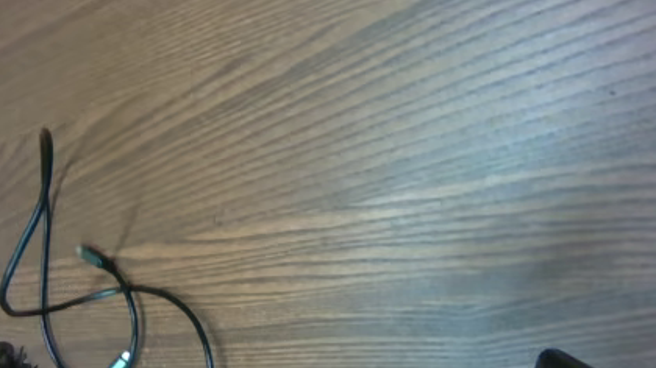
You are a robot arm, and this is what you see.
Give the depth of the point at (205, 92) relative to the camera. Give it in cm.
Around 37.6 cm.
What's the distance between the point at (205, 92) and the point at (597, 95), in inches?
Around 10.1 in.
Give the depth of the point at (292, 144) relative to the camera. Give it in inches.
Around 13.9 in.
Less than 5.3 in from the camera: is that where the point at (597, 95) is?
No.
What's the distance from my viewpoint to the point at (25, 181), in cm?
Around 44.8 cm.
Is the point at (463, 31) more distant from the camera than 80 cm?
No.
